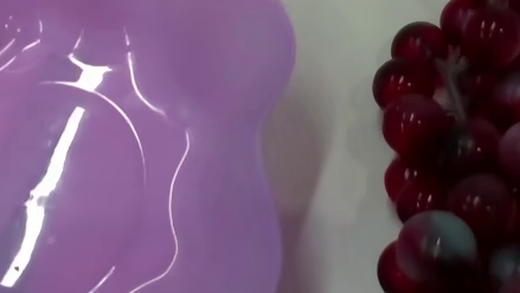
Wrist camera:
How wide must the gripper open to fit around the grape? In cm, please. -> 1.6 cm
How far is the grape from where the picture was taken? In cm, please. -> The depth is 19.0 cm.
